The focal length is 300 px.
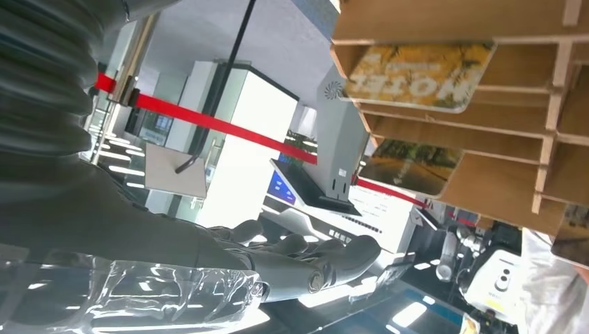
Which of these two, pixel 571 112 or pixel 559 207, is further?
pixel 559 207

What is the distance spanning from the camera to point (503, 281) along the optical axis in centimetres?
166.4

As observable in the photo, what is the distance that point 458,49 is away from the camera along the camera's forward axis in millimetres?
123

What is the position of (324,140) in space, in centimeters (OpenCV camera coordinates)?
(13.7, -11.8, 138.1)

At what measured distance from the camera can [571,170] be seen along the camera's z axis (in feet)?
0.542

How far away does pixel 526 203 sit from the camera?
7.65 inches

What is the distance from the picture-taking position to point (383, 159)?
201 millimetres

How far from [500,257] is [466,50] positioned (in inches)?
78.45

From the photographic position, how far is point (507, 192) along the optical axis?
0.203 meters

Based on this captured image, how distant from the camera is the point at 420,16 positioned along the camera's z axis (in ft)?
0.440

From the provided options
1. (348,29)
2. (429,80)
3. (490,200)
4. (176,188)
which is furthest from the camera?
(176,188)

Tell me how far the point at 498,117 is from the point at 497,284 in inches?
77.78

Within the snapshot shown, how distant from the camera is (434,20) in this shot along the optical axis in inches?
5.11

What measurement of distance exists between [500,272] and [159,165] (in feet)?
6.140

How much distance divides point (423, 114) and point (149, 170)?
4.103ft

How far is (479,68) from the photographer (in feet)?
0.367

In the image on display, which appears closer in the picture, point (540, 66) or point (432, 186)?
point (540, 66)

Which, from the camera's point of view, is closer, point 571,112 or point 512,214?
point 571,112

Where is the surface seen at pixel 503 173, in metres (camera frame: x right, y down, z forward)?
(0.146, 0.004, 0.209)

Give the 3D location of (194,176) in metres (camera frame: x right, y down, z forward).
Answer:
(-0.438, 0.040, 1.330)

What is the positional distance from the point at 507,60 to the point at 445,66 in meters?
0.040

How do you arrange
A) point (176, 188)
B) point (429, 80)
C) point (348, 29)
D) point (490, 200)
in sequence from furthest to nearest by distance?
1. point (176, 188)
2. point (490, 200)
3. point (348, 29)
4. point (429, 80)

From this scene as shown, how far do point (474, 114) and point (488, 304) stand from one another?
2021 millimetres
